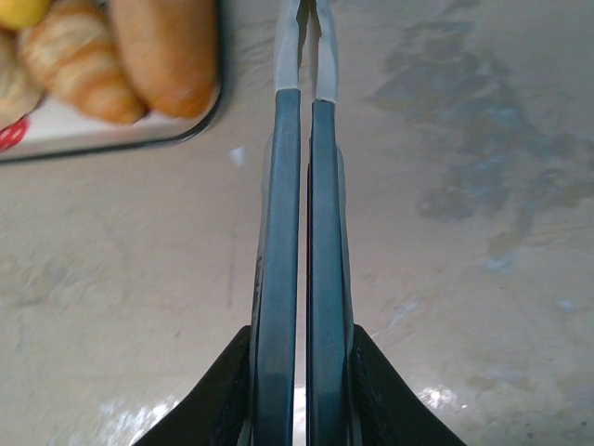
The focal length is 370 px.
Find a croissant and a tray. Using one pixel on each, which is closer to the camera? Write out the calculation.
Croissant: pixel (69, 53), depth ≈ 23.9 cm
Tray: pixel (52, 132), depth ≈ 28.0 cm
Depths: 23.9 < 28.0
Answer: croissant
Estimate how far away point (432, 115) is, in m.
0.255
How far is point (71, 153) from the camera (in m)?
0.263
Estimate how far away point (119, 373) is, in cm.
25.9
